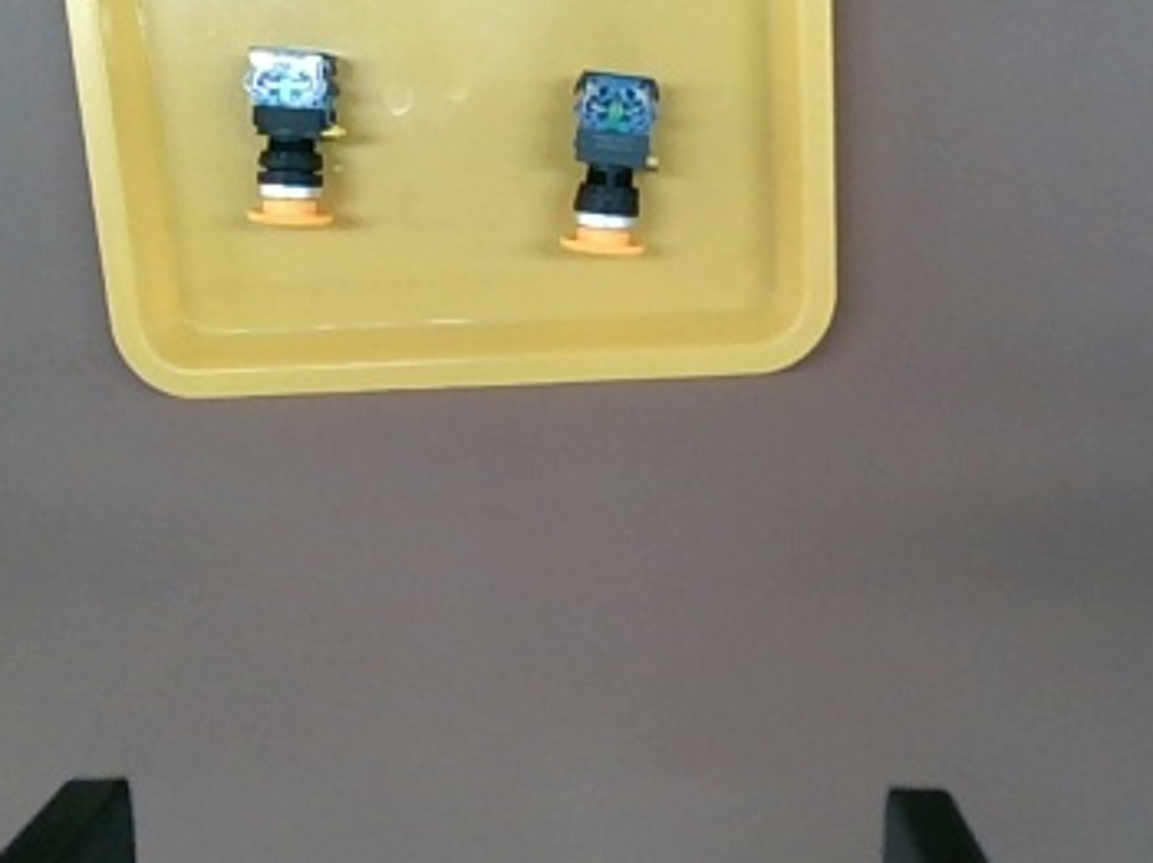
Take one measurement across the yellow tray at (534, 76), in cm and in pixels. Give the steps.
Physical size ≈ 33.5 cm
Edges: (83, 106), (829, 57)
Apparent size = √((829 − 83)² + (106 − 57)²) = 748 px
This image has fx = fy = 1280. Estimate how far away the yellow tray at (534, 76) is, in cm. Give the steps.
Distance from the camera = focal length × physical size / apparent size = 1280 × 33.5 / 748 = 57.3 cm
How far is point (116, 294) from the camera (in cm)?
59.4
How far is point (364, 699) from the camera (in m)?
0.658
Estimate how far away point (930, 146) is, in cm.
58.4
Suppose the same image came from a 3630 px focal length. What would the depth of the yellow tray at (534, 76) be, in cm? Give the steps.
Distance from the camera = focal length × physical size / apparent size = 3630 × 33.5 / 748 = 162.6 cm
